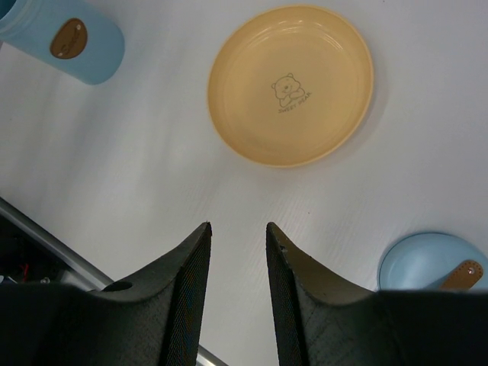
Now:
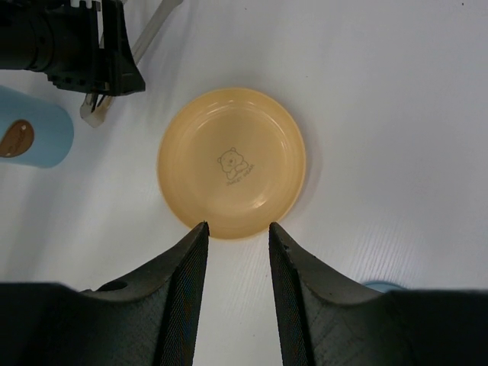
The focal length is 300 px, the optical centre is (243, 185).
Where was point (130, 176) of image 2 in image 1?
[176, 97]
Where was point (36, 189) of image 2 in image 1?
[80, 105]
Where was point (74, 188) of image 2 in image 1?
[118, 106]
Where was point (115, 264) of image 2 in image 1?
[150, 186]
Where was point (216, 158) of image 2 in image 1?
[271, 83]
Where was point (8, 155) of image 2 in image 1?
[60, 55]
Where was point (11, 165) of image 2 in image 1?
[59, 80]
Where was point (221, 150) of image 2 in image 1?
[277, 75]
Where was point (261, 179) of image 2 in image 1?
[318, 108]
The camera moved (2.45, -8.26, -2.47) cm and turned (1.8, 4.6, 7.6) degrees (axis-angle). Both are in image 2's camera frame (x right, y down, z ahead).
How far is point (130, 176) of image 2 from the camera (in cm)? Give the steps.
In image 1: (176, 97)
Lens distortion: small
Corrected for the turn = (176, 97) rotated by (-1.8, -4.6, -7.6) degrees = (140, 117)
Parallax in y = 117 - 176 = -59 px
Pixels from centre = 117 - 185 = -68 px
Depth = (focal length * move down - pixels from centre * move ahead) / parallax = (300 * (-8.26) - (-68) * (-2.47)) / (-59) = (-2478 - 167.96) / (-59) = -2645.96 / (-59) = 44.8 cm
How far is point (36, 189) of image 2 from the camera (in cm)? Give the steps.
In image 1: (80, 105)
Lens distortion: small
Corrected for the turn = (80, 105) rotated by (-1.8, -4.6, -7.6) degrees = (40, 136)
Parallax in y = 136 - 189 = -53 px
Pixels from centre = 136 - 185 = -49 px
Depth = (focal length * move down - pixels from centre * move ahead) / parallax = (300 * (-8.26) - (-49) * (-2.47)) / (-53) = (-2478 - 121.03) / (-53) = -2599.03 / (-53) = 49.0 cm
